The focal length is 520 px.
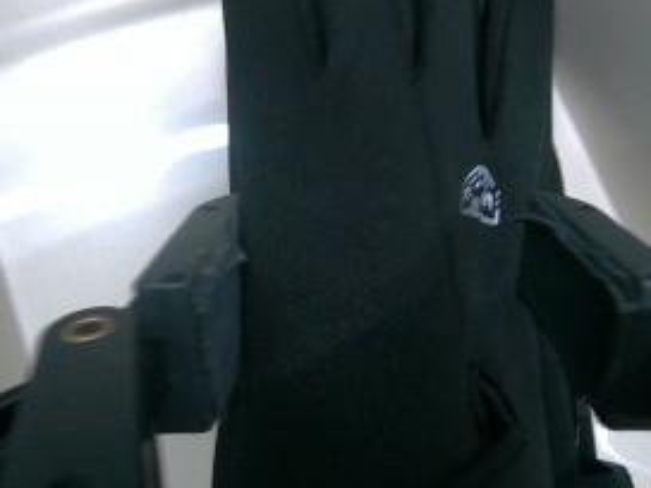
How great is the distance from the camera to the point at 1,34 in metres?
0.153

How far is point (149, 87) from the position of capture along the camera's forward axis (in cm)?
15.4

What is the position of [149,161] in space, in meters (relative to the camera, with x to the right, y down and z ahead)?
(-0.050, -0.024, 0.150)

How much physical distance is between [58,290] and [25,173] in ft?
0.112

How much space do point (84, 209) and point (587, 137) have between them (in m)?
0.156

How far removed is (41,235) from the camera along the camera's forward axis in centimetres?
14.4

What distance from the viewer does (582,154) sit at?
0.167 metres

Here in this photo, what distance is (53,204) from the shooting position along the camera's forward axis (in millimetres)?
146

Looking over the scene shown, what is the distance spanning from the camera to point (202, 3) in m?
0.161

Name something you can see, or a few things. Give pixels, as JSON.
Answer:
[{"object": "glove", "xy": [374, 249]}, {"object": "small white logo", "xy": [482, 194]}]

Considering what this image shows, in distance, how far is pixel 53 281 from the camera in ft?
0.465

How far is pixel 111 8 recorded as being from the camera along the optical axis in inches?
6.20

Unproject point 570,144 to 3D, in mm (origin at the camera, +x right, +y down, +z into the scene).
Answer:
(82, -33, 168)

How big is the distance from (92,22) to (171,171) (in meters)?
0.052

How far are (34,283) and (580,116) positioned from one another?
0.172 metres
